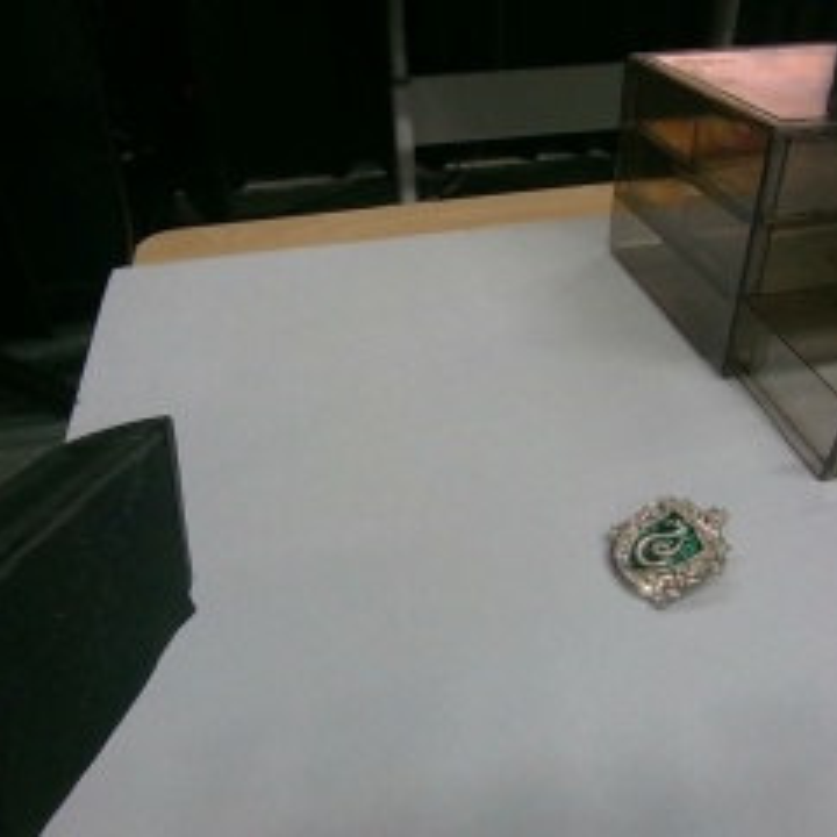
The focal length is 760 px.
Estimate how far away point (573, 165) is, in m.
2.032
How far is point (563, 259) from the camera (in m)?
0.419
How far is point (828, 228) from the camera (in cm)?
29.3
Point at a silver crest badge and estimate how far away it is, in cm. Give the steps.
Position in the image: (671, 549)
Edges: (625, 577), (724, 511)
Apparent size = sqrt((724 - 625)^2 + (577 - 511)^2) = 119 px
Real size: about 3.8 cm
Distance from the camera = focal length * real size / apparent size = 760 * 3.8 / 119 = 24.3 cm
